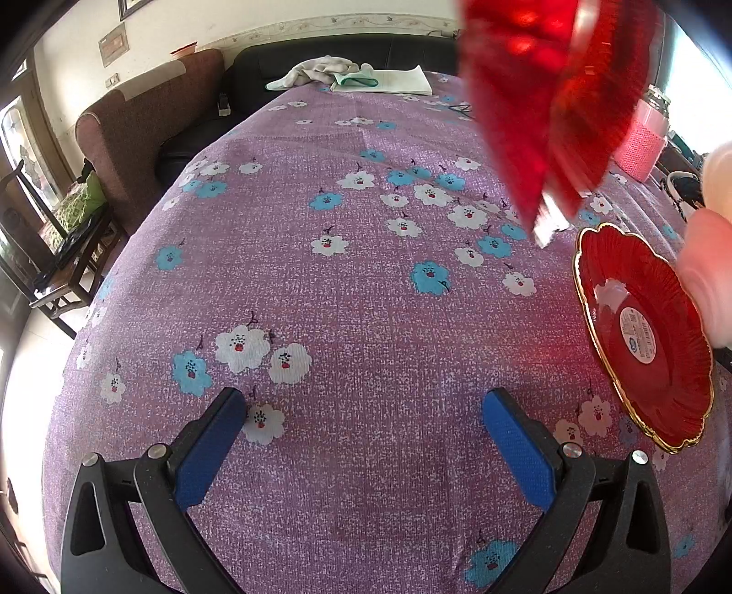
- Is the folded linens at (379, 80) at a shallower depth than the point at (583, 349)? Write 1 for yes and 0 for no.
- 0
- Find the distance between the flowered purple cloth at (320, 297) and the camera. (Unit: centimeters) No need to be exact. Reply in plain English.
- From the lens, the flowered purple cloth at (320, 297) is about 14 centimeters away.
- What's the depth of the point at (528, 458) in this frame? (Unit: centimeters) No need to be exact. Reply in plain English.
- Looking through the camera, the point at (528, 458) is about 7 centimeters away.
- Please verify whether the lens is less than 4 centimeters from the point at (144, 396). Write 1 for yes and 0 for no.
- 0
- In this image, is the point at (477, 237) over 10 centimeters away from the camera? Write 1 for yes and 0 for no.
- 1
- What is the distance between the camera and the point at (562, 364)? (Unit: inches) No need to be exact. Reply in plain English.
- Looking through the camera, the point at (562, 364) is about 5 inches away.
